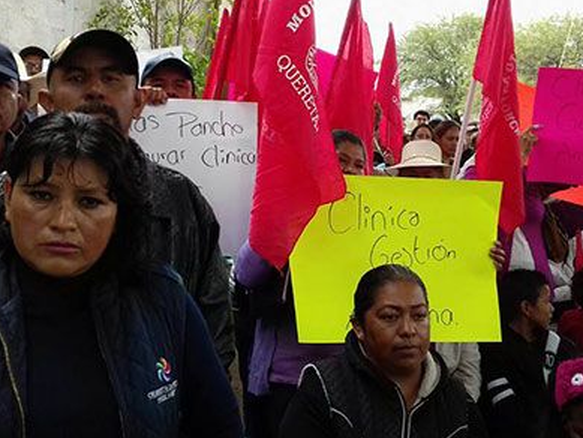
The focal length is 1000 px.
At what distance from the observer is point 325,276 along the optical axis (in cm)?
389

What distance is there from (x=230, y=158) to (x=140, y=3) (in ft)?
23.7

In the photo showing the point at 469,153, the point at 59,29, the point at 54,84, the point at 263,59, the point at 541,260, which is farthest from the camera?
the point at 59,29

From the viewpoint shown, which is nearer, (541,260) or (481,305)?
(481,305)

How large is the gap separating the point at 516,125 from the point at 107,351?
313 centimetres

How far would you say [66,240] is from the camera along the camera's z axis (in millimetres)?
2123

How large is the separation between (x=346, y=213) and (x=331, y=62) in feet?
11.1

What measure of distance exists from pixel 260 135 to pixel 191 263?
1320mm

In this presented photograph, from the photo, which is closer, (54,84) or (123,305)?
(123,305)

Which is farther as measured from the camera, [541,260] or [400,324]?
[541,260]

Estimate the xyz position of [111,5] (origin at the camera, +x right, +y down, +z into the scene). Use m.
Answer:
(-2.00, -2.38, 11.18)

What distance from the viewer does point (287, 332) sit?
3.95m

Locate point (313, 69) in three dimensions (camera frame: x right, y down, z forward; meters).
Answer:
(0.09, -0.61, 4.07)

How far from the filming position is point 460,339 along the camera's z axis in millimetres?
4004

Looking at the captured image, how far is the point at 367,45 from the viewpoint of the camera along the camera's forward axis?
801 cm

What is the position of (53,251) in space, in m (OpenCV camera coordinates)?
(-0.51, 0.07, 2.13)

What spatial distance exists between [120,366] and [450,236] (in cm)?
230

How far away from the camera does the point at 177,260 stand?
291cm

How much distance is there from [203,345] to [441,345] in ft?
7.30

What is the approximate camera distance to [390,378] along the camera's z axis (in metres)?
3.55

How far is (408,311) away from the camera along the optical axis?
352 cm

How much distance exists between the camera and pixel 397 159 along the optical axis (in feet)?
27.1

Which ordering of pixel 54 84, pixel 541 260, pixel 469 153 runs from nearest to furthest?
pixel 54 84, pixel 541 260, pixel 469 153
